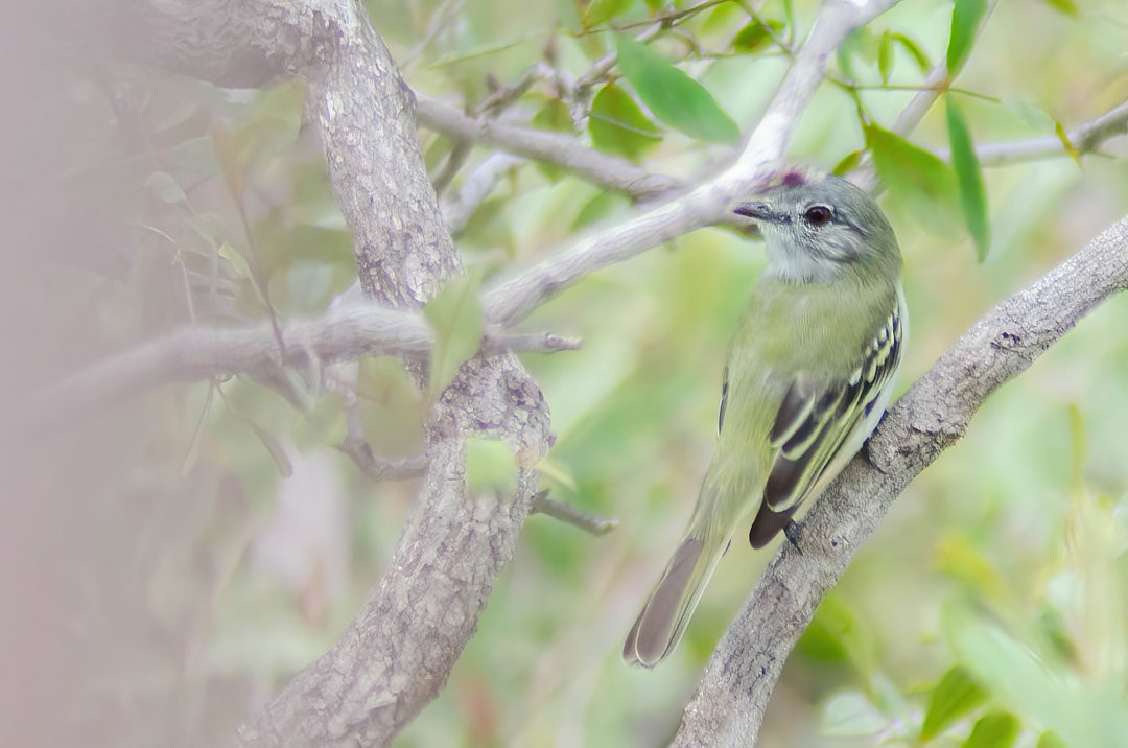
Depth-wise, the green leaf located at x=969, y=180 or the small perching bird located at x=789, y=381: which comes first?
the green leaf
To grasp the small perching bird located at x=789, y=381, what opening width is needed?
1.4 in
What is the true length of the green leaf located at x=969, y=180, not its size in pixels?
1.2 in
